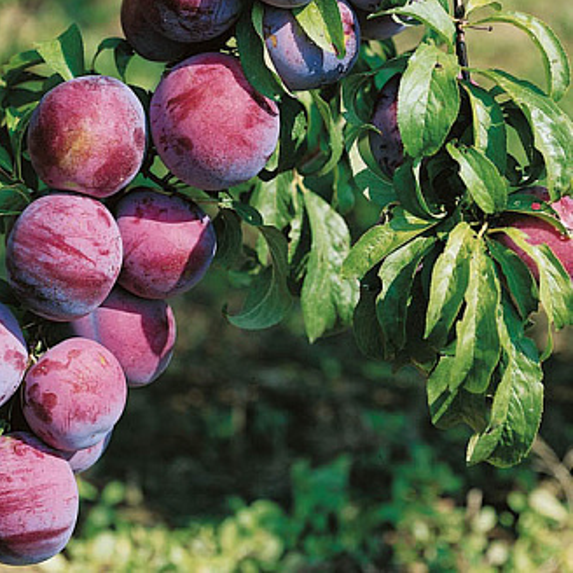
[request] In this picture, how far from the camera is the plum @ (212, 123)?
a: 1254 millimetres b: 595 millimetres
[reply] b
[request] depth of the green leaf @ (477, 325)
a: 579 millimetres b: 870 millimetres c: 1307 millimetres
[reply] a
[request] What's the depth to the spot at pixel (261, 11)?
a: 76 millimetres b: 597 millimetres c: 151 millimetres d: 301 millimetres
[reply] b
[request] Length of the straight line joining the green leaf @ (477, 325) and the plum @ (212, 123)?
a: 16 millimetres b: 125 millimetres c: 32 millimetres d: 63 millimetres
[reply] b
